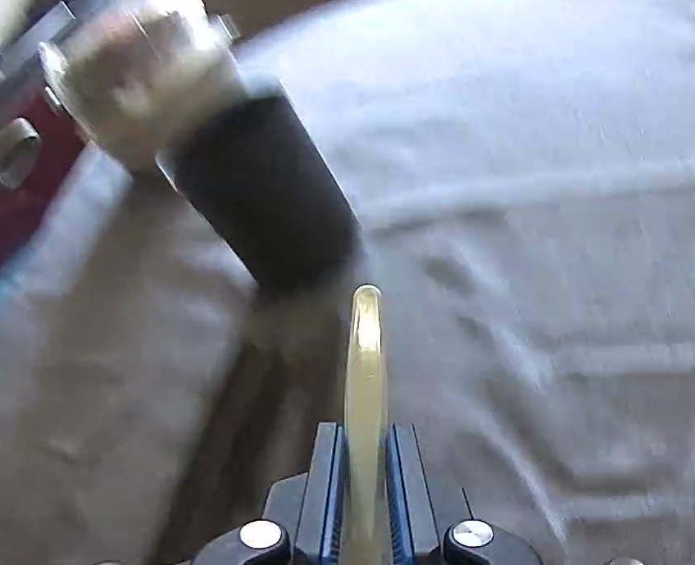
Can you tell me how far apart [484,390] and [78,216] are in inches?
19.31

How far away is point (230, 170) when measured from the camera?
228 millimetres

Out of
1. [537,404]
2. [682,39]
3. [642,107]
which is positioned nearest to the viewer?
[537,404]

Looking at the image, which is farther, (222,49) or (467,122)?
(222,49)

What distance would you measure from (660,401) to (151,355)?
305 mm

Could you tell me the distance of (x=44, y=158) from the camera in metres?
0.629

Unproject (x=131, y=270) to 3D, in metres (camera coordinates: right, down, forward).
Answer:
(-0.182, -0.012, 0.399)

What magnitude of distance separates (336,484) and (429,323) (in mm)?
166

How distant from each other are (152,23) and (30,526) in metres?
0.416

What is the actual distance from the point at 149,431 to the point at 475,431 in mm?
196

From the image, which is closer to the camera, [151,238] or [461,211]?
[461,211]

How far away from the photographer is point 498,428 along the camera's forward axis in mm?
207

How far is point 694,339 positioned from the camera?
0.621ft

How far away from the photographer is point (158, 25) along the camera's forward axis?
0.381 metres

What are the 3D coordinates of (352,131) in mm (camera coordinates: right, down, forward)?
(3, -119, 387)

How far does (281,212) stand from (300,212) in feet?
0.039

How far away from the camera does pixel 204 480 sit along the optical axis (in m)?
0.249

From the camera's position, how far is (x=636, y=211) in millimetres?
241

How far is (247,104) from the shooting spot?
0.268 meters

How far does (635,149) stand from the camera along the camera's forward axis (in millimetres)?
266

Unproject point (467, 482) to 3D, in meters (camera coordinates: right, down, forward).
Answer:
(0.051, 0.085, 0.198)

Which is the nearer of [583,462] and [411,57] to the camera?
[583,462]

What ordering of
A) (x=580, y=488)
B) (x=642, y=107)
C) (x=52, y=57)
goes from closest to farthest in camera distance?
(x=580, y=488) < (x=642, y=107) < (x=52, y=57)
